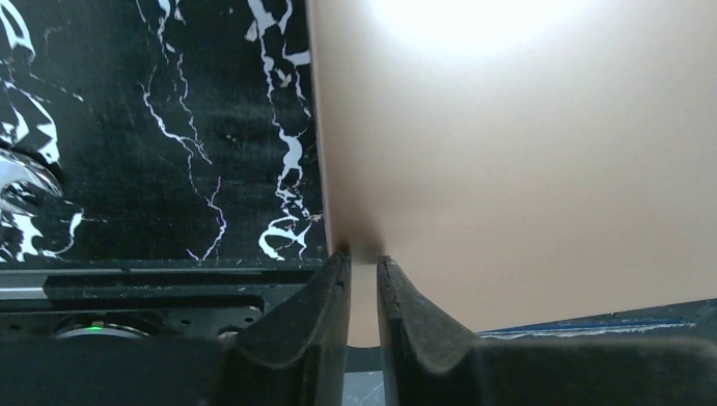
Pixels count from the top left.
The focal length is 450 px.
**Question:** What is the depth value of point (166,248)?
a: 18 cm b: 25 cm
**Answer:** b

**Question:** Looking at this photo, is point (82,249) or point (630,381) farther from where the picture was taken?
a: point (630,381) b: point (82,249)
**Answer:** b

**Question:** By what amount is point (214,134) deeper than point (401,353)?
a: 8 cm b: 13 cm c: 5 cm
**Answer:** b

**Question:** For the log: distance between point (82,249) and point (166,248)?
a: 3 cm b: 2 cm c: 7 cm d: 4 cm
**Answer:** d

